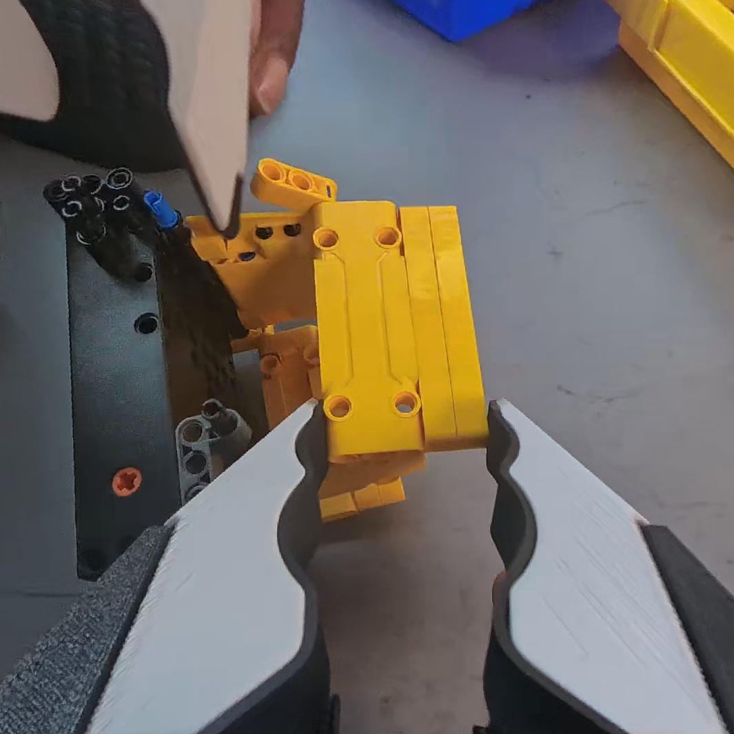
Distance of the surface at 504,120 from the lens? 0.310 m or so.
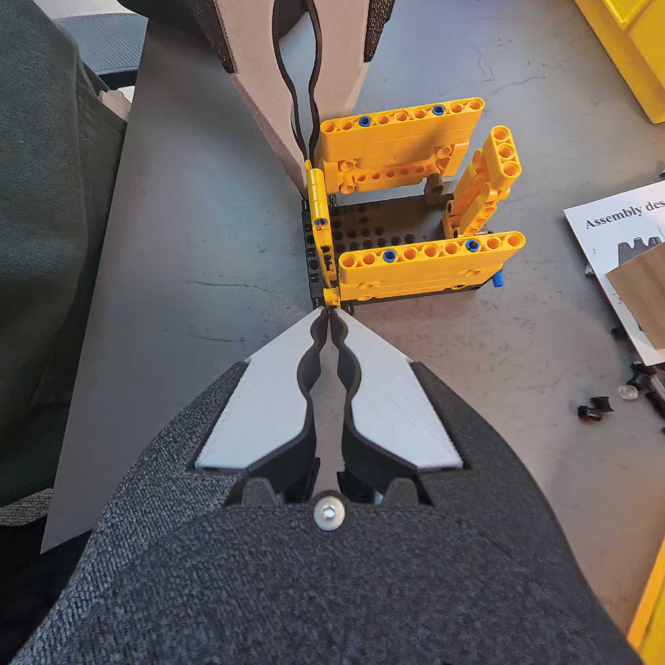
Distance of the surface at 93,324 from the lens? 0.184 m or so.
